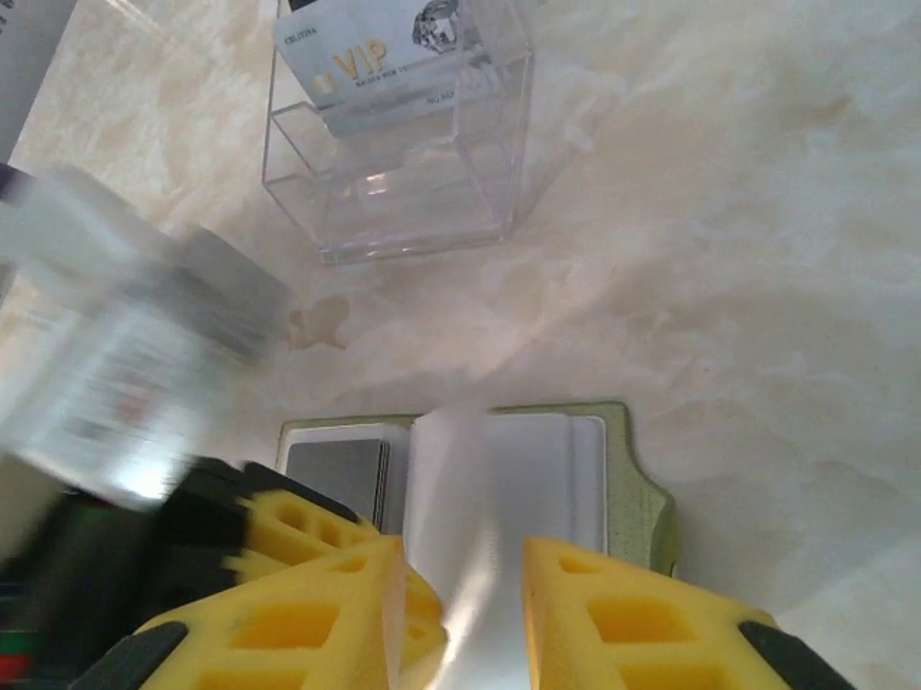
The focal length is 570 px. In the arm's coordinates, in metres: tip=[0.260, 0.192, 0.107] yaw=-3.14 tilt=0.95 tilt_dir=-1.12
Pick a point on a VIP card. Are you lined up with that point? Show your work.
VIP card: at (382, 58)
Going straight down, the gripper lands at: (627, 566)
Error right in the image ≈ -0.068 m
Error up in the image ≈ 0.200 m
Image right, in the arm's axes = (cos(yaw), sin(yaw)) = (cos(-3.14), sin(-3.14)) = (-1.000, -0.002)
Image up, in the arm's axes = (-sin(yaw), cos(yaw)) = (0.002, -1.000)
Move = error right × image right + error up × image up = -0.068 × (-1.000, -0.002) + 0.200 × (0.002, -1.000) = (0.068, -0.200) m
New position = tip + move = (0.260, 0.192) + (0.068, -0.200) = (0.328, -0.008) m
Length of the move = √(0.068² + (-0.200)²) = 0.211 m
Lined up (within 0.02 m)? 0.211 ≥ 0.02, so no
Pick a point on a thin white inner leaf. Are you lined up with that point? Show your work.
Thin white inner leaf: at (475, 489)
Going straight down, the gripper lands at: (627, 566)
Error right in the image ≈ -0.052 m
Error up in the image ≈ 0.026 m
Image right, in the arm's axes = (cos(yaw), sin(yaw)) = (cos(-3.14), sin(-3.14)) = (-1.000, -0.002)
Image up, in the arm's axes = (-sin(yaw), cos(yaw)) = (0.002, -1.000)
Move = error right × image right + error up × image up = -0.052 × (-1.000, -0.002) + 0.026 × (0.002, -1.000) = (0.052, -0.026) m
New position = tip + move = (0.260, 0.192) + (0.052, -0.026) = (0.312, 0.166) m
Length of the move = √(0.052² + (-0.026)²) = 0.058 m
Lined up (within 0.02 m)? 0.058 ≥ 0.02, so no
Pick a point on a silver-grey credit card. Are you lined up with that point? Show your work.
Silver-grey credit card: at (336, 472)
Going straight down, the gripper lands at: (627, 566)
Error right in the image ≈ -0.114 m
Error up in the image ≈ 0.037 m
Image right, in the arm's axes = (cos(yaw), sin(yaw)) = (cos(-3.14), sin(-3.14)) = (-1.000, -0.002)
Image up, in the arm's axes = (-sin(yaw), cos(yaw)) = (0.002, -1.000)
Move = error right × image right + error up × image up = -0.114 × (-1.000, -0.002) + 0.037 × (0.002, -1.000) = (0.114, -0.037) m
New position = tip + move = (0.260, 0.192) + (0.114, -0.037) = (0.374, 0.155) m
Length of the move = √(0.114² + (-0.037)²) = 0.120 m
Lined up (within 0.02 m)? 0.120 ≥ 0.02, so no
